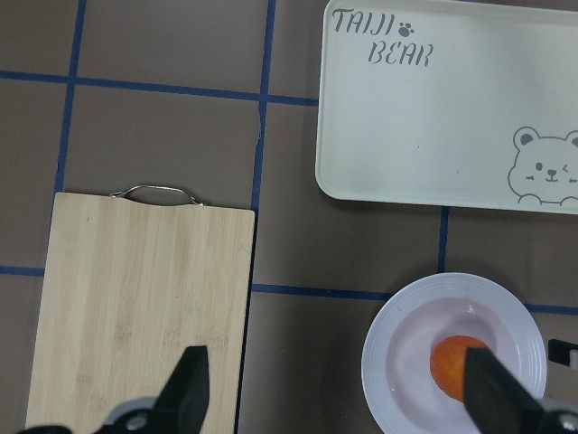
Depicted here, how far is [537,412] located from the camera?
0.359ft

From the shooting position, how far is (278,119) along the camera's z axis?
53.0 centimetres

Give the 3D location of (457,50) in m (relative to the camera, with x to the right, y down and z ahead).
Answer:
(0.215, -0.219, 0.543)

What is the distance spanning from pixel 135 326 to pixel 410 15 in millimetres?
520

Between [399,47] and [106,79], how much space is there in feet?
1.231

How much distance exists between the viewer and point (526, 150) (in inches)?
21.20

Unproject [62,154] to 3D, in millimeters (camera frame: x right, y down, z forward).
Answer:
(-282, -80, 516)

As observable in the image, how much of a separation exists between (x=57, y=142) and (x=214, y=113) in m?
0.196

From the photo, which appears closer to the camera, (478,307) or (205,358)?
(205,358)

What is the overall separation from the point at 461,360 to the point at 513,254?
16.4 centimetres

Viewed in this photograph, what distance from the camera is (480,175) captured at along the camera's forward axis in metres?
0.534

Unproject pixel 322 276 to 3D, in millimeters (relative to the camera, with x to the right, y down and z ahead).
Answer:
(39, 71, 519)

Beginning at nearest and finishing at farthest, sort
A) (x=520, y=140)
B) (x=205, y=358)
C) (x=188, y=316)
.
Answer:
(x=205, y=358) < (x=188, y=316) < (x=520, y=140)

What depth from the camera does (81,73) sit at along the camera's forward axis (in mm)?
524

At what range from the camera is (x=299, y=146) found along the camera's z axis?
52.9 centimetres

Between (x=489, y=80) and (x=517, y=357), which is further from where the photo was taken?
(x=489, y=80)

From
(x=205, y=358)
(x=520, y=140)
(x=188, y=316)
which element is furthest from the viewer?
(x=520, y=140)

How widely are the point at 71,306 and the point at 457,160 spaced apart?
50.6cm

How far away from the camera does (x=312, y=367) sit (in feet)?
1.679

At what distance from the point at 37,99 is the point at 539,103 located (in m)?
0.639

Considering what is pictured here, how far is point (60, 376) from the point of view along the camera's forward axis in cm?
49.0

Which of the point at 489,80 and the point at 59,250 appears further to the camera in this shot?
the point at 489,80

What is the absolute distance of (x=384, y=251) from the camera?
0.525m
